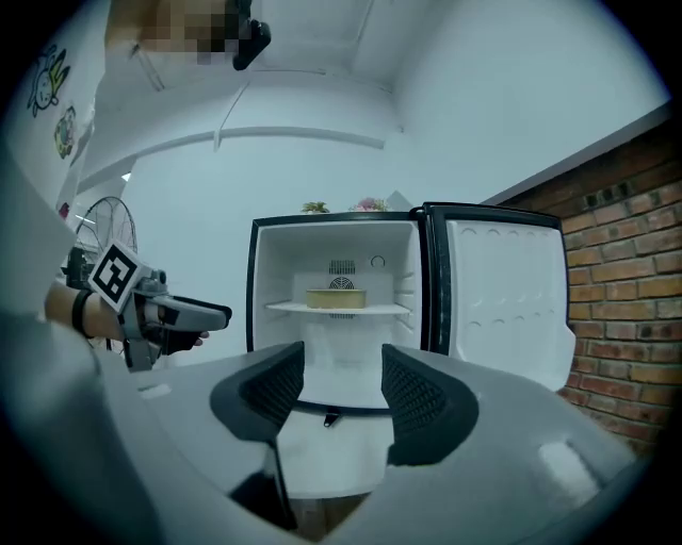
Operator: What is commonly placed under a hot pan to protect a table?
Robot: A trivet or heat-resistant mat
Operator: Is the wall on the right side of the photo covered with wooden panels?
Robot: No, it is made of brick.
Operator: Range to the surface at 348,376 (millimeters)?
Robot: Approx. 413 mm.
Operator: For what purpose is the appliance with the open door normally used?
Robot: Keeping food and drinks cold
Operator: Hey, which is nearer the camera, the surface at 307,257 or the container located at 337,298?
Robot: The container located at 337,298.
Operator: Work out how far the surface at 322,398 is from the camera's viewpoint. Answer in millimeters.
Robot: Approx. 313 mm.
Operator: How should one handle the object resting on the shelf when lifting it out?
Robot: Grip its sides gently and keep it level
